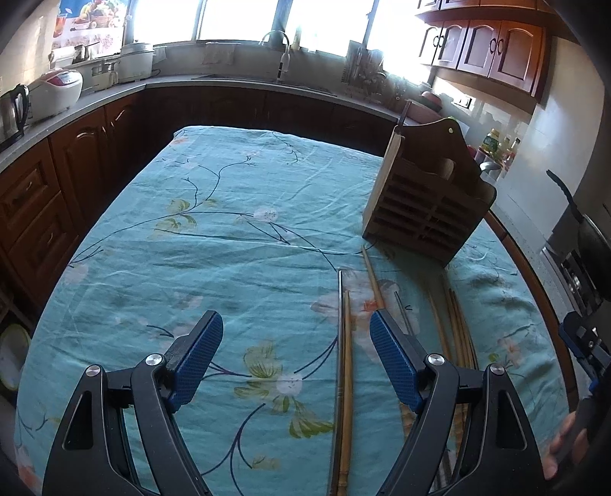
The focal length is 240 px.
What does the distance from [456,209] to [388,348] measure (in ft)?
0.756

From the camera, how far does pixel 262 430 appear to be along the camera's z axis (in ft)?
0.412

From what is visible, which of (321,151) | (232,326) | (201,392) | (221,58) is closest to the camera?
(201,392)

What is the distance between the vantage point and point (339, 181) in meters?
0.397

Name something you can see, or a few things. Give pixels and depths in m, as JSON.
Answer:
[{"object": "wooden chopstick", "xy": [347, 381], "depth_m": 0.162}, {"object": "table", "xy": [228, 248], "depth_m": 0.236}, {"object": "wooden utensil holder", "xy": [424, 202], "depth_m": 0.243}, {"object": "metal chopstick", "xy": [339, 343], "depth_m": 0.186}]

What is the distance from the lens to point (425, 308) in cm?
23.1

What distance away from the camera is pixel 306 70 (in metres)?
1.269

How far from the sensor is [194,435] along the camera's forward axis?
0.363ft

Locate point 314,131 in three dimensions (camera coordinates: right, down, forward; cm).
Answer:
(10.6, -63.6, 113.9)

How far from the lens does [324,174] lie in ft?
1.322

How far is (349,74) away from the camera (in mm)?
1170

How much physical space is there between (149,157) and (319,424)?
1555 mm

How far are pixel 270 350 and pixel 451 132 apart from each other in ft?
1.070

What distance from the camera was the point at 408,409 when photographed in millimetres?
147

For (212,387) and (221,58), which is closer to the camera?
(212,387)

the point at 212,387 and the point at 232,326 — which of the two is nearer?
the point at 212,387

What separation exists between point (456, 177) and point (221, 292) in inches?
12.51

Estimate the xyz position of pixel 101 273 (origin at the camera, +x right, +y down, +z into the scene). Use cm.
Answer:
(-19.1, 2.3, 17.5)
